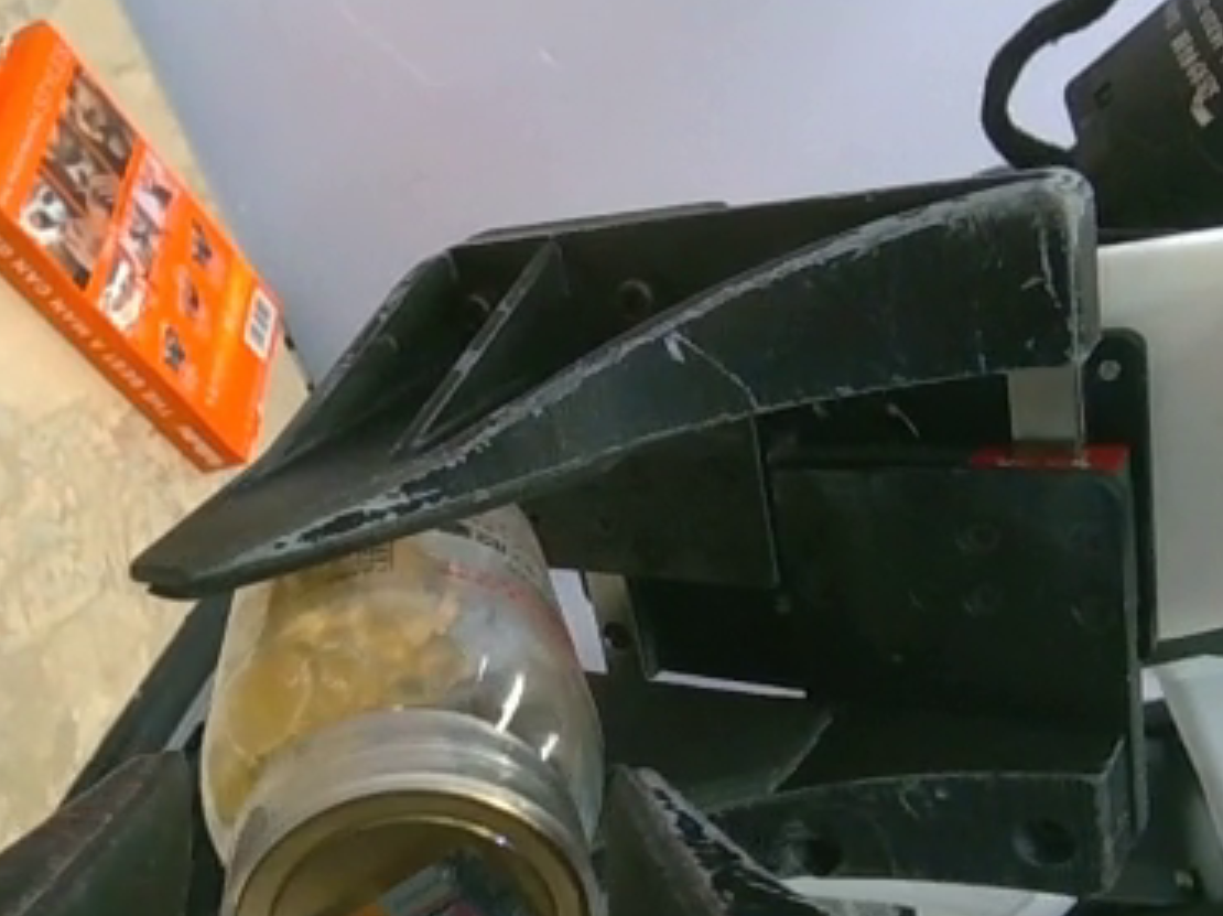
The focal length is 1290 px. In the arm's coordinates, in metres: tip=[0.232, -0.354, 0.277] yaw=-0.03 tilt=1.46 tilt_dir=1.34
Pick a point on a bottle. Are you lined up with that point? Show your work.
Bottle: at (401, 752)
Going straight down, the gripper lands at: (393, 785)
Error right in the picture ≈ -0.015 m
Error up in the picture ≈ -0.002 m
Picture right, in the arm's axes = (cos(yaw), sin(yaw)) = (cos(-0.03), sin(-0.03)) = (1.000, -0.030)
Picture up, in the arm's axes = (-sin(yaw), cos(yaw)) = (0.030, 1.000)
Move = error right · picture right + error up · picture up = -0.015 · (1.000, -0.030) + (-0.002) · (0.030, 1.000) = (-0.015, -0.002) m
Goal = tip + move = (0.232, -0.354) + (-0.015, -0.002) = (0.217, -0.356) m
Distance to move = √((-0.015)² + (-0.002)²) = 0.015 m
Lined up (within 0.02 m)? 0.015 < 0.02, so yes
